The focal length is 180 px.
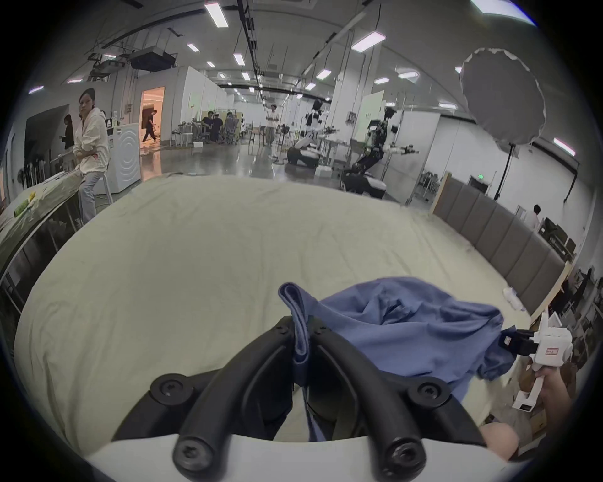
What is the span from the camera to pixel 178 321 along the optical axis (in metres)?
0.216

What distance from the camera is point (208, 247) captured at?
14.73 inches

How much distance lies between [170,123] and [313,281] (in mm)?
7562

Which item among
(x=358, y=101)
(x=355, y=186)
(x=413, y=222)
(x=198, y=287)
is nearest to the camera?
(x=198, y=287)

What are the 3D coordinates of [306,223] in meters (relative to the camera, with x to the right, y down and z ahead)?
(0.014, -0.059, 0.563)

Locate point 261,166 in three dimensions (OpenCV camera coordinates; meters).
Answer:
(-0.789, -1.481, 3.262)

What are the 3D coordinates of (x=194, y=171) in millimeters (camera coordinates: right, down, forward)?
(-1760, -1169, 2460)

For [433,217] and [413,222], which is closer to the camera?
[413,222]

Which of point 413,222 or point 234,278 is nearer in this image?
point 234,278

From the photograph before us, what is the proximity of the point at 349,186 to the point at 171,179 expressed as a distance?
7.736 ft

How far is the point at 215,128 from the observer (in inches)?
200.00

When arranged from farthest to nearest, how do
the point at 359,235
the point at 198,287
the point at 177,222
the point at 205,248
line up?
the point at 359,235 > the point at 177,222 > the point at 205,248 > the point at 198,287

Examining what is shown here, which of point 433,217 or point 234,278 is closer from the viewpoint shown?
point 234,278

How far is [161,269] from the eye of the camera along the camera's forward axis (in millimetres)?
285

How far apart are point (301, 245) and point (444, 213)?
1291 mm

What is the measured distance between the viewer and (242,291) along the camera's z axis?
300 mm

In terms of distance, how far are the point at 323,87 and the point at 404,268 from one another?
334.29 inches

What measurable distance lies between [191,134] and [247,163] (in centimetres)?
329.0

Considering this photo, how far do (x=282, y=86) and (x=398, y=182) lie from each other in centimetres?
657.6

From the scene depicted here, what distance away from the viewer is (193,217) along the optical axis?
1.514 ft

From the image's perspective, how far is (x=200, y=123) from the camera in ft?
15.804

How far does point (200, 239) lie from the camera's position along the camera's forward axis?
0.390 meters

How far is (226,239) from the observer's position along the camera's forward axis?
1.355 feet
